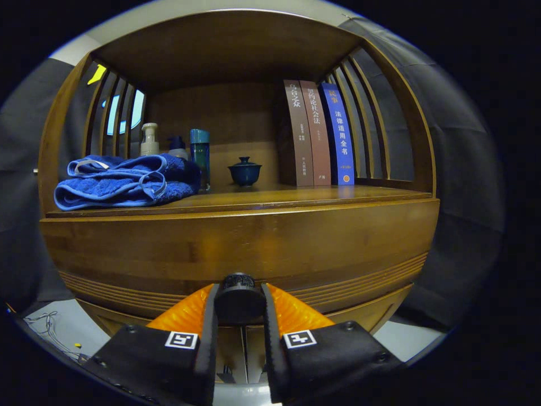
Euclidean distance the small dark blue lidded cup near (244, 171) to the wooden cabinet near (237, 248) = 0.27 m
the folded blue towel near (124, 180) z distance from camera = 0.14 m
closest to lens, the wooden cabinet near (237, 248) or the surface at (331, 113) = the wooden cabinet near (237, 248)
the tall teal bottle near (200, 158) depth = 0.34 m
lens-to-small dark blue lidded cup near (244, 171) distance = 0.37 m
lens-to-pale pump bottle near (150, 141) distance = 0.32 m
